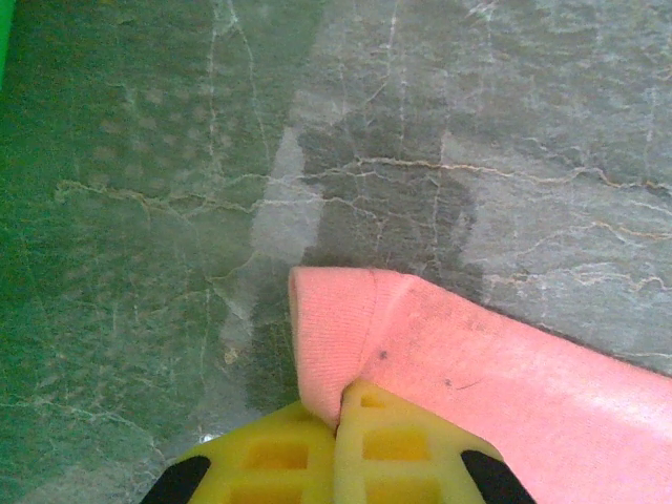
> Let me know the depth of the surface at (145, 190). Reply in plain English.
It's roughly 9.0 cm from the lens.
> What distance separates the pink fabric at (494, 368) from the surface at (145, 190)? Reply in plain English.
Roughly 8.4 cm in a straight line.
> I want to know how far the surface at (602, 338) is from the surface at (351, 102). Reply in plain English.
Around 7.3 cm.
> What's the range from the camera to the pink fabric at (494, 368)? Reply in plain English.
About 8.7 cm from the camera.
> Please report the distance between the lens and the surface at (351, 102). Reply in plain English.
It's 8.3 cm away.
